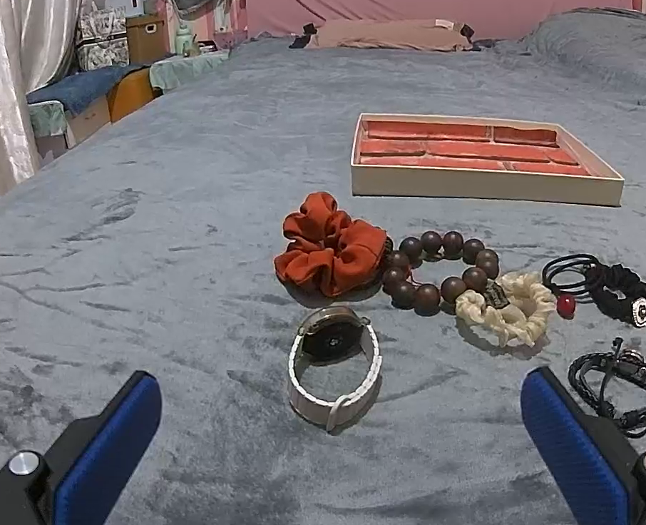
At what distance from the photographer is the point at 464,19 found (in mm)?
1788

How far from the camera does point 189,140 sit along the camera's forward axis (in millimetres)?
686

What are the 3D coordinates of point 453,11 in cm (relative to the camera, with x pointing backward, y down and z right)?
(-177.9, -119.2, 61.6)

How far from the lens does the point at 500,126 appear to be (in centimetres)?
64.1

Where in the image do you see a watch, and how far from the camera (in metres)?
(334,370), 0.280 metres

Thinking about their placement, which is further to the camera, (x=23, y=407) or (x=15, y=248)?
(x=15, y=248)

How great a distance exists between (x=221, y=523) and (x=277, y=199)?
0.36 meters

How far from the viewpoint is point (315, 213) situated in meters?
0.34

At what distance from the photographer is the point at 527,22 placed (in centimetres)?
171.9

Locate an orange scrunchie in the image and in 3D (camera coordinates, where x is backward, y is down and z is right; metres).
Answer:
(331, 252), at (-0.325, -0.007, 0.006)

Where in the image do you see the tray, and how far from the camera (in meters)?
[480,192], 0.463 meters

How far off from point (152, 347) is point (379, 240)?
7.49 inches

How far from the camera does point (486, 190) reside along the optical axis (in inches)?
18.15

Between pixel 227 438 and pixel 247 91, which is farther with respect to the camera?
pixel 247 91

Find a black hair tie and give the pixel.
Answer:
(616, 292)

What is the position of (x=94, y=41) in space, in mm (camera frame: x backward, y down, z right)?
(-1769, -1080, -1150)

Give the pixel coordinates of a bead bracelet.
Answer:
(441, 270)

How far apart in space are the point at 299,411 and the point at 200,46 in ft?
7.42

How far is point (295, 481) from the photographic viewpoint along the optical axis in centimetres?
21.1

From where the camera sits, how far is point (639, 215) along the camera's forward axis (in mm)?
430

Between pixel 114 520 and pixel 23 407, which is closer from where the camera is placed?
pixel 114 520

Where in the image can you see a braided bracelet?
(619,388)

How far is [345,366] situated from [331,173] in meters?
0.32
